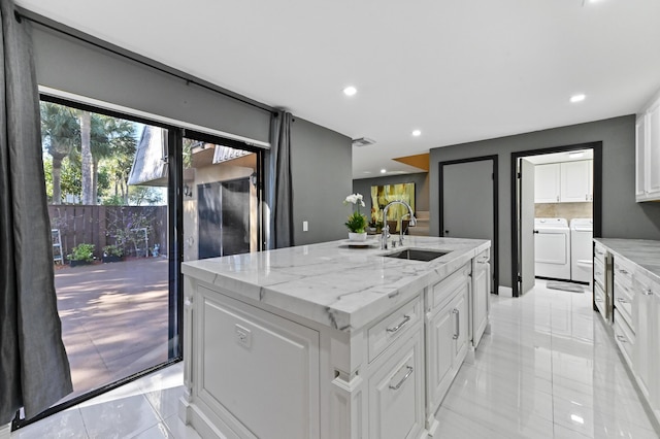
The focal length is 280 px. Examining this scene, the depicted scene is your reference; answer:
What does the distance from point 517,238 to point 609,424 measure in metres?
2.81

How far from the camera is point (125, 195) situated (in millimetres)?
2115

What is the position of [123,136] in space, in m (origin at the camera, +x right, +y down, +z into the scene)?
(-1.57, -0.63, 2.11)

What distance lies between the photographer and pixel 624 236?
128 inches

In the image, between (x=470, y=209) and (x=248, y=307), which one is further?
(x=470, y=209)

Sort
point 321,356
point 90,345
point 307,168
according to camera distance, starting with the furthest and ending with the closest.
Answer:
point 307,168 > point 90,345 > point 321,356

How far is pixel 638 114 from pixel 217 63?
4405mm

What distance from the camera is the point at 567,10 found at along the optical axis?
1582 mm

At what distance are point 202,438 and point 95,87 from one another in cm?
229

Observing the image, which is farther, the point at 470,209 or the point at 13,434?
the point at 470,209

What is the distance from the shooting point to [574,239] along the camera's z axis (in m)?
4.75

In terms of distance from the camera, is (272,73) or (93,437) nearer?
(93,437)

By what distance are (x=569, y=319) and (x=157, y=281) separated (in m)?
4.27

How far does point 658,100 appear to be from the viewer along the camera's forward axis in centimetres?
253

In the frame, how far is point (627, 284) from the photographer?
200 cm

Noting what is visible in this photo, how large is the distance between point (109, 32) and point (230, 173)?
1.38 meters

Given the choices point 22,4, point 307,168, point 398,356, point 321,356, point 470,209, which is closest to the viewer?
point 321,356

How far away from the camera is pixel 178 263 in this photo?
7.76ft

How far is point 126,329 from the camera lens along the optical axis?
7.02 feet

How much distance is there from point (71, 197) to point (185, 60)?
4.10 feet

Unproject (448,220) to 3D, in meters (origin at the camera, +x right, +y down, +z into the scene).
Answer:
(1.98, 0.01, 4.64)

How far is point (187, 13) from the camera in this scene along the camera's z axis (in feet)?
5.30

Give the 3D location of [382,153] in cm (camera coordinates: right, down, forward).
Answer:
(99, -126, 525)
